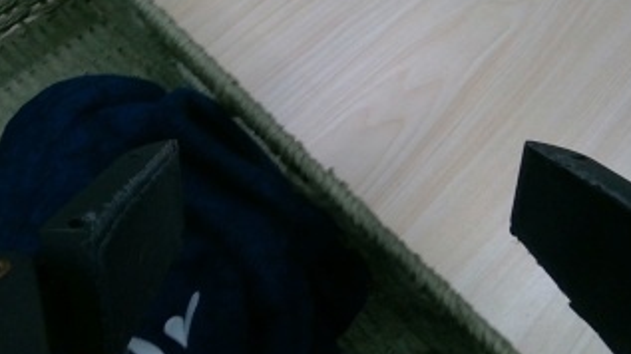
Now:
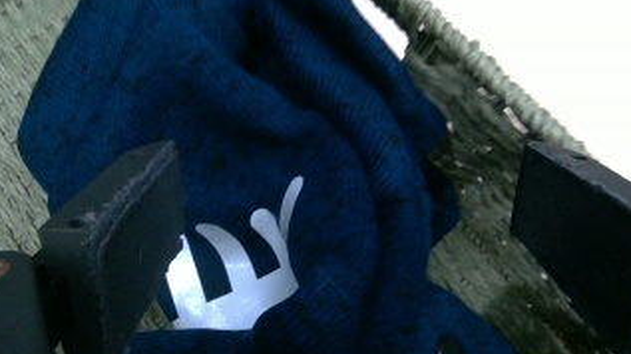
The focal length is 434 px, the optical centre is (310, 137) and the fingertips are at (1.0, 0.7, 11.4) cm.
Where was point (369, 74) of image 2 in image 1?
[251, 198]
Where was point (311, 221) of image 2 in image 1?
[200, 340]
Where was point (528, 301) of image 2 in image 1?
out of view
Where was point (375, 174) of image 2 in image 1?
[254, 291]
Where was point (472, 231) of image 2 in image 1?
[393, 301]
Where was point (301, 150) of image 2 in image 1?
[200, 267]
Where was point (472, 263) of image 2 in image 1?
[395, 331]
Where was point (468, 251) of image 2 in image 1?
[391, 320]
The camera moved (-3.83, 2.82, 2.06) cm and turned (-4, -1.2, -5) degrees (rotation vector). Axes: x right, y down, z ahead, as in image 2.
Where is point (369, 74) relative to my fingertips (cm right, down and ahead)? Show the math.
Same point in image 1: (251, 198)
Lens distortion: small
With the camera's turn undone = (251, 198) rotated by (4, 1.2, 5) degrees = (257, 162)
Disparity in x = 257 − 369 = -112 px
Pixels from centre = 257 − 310 = -53 px
Depth = (focal length × move right − pixels from centre × move ahead) / disparity = (434 × (-3.83) − (-53) × 2.06) / (-112) = (-1662.22 − (-109.18)) / (-112) = -1553.04 / (-112) = 13.9 cm
Right of the camera = (x − centre x) × depth / focal length = (369 − 310) × 13.9 / 434 = 1.9 cm
Down from the camera = (y − centre y) × depth / focal length = (74 − 137) × 13.9 / 434 = -2.0 cm
Offset = (right, down, depth) − fingertips = (1.9, -2.0, 13.9) − (1.0, 0.7, 11.4) = (0.9, -2.7, 2.5) cm
If I closed now, would that point be between the fingertips? no
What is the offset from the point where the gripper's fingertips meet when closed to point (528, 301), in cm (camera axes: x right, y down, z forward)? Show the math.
Same point in image 1: out of view, so can't triangulate
Estimated depth ≈ 20.2 cm
Right of the camera = (x − centre x) × depth / focal length = (528 − 310) × 20.2 / 434 = 10.1 cm
Down from the camera = (y − centre y) × depth / focal length = (301 − 137) × 20.2 / 434 = 7.6 cm
Offset = (right, down, depth) − fingertips = (10.1, 7.6, 20.2) − (1.0, 0.7, 11.4) = (9.1, 6.9, 8.8) cm
If I closed now, would that point be between the fingertips? no
